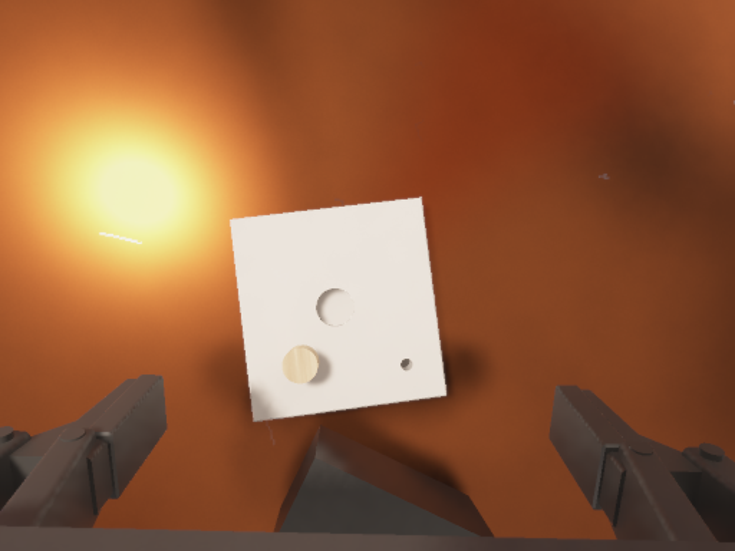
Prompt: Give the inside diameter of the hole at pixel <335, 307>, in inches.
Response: 0.6

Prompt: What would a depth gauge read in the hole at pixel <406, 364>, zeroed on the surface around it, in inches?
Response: 0.3

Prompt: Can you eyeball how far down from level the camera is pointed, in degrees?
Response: 86

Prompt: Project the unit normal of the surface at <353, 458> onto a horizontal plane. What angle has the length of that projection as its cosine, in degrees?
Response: 0

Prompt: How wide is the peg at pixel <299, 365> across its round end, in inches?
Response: 0.5

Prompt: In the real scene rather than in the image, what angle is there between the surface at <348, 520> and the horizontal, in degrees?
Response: 0

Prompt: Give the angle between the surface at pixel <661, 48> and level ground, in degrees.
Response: 0

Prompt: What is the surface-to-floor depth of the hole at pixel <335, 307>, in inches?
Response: 0.2

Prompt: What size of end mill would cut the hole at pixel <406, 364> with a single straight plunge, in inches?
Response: 0.2

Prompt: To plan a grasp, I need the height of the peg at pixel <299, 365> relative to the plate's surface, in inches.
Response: 0.4

